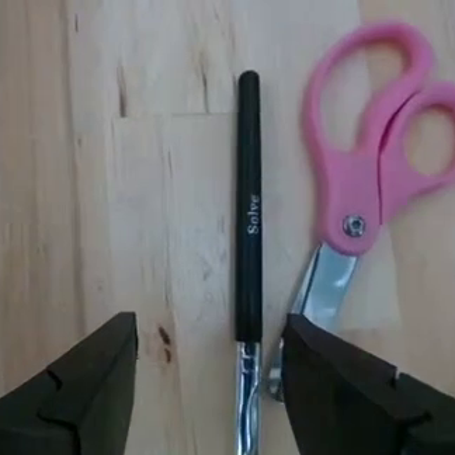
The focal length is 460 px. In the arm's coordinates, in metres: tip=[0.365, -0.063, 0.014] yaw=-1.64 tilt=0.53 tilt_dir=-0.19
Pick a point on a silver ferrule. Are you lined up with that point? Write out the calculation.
Silver ferrule: pixel (249, 350)
Where the gripper would land: (193, 331)
Gap right in the picture ≈ 0.016 m
Gap up in the picture ≈ -0.005 m
Picture right, in the arm's axes = (cos(yaw), sin(yaw)) = (cos(-1.64), sin(-1.64)) = (-0.069, -0.998)
Picture up, in the arm's axes = (-sin(yaw), cos(yaw)) = (0.998, -0.069)
Move = gap right × picture right + gap up × picture up = 0.016 × (-0.069, -0.998) + (-0.005) × (0.998, -0.069) = (-0.006, -0.016) m
Goal = tip + move = (0.365, -0.063) + (-0.006, -0.016) = (0.359, -0.079) m
Distance to move = √((-0.006)² + (-0.016)²) = 0.017 m
Lined up (within 0.02 m)? 0.017 < 0.02, so yes
